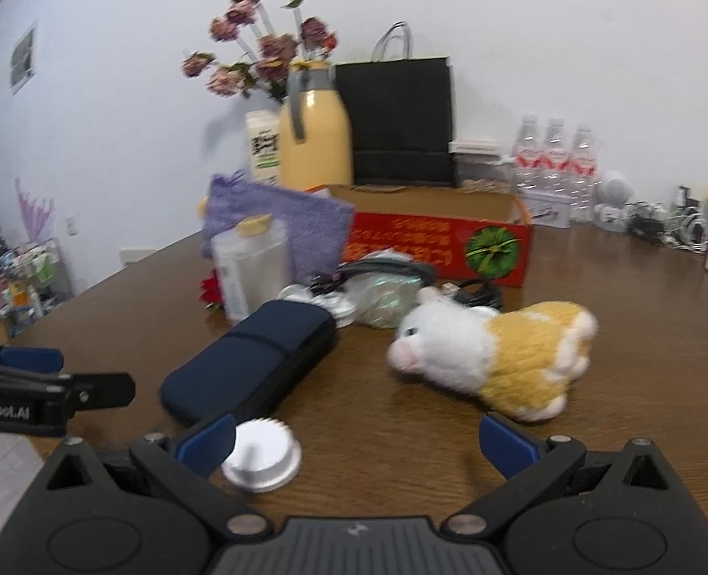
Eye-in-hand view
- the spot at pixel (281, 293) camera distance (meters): 0.329
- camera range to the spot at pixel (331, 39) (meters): 0.584
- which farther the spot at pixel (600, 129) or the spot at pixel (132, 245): spot at pixel (132, 245)
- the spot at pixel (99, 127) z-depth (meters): 1.105
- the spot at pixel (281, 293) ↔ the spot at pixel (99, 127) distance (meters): 1.360
